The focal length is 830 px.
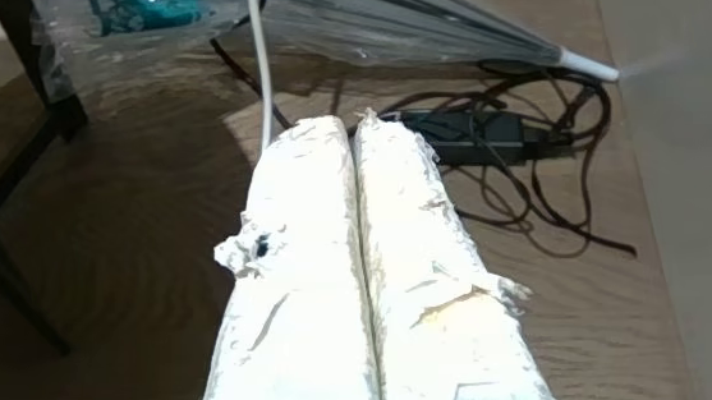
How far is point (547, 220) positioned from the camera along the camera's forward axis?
753mm

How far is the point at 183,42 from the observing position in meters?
0.71

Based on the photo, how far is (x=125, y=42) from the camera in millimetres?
680

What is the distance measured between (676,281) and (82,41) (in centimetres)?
54.1

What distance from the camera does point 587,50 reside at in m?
0.83

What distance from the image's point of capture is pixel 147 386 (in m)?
0.69

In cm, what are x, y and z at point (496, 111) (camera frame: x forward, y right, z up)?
(79.2, 12.9, 8.3)

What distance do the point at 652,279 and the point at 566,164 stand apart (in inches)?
4.96

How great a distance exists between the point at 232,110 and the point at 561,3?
1.157 ft

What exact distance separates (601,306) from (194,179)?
0.38m

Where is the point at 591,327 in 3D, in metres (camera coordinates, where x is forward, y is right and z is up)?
(0.719, 0.196, -0.109)

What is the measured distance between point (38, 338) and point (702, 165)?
56.6 centimetres

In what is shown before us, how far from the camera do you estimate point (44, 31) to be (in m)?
0.66

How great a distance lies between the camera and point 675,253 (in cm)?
71.0

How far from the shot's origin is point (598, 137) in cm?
78.5

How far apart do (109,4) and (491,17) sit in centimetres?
35.7

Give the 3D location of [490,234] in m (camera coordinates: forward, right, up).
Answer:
(0.750, 0.116, -0.032)

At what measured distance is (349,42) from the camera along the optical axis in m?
0.79
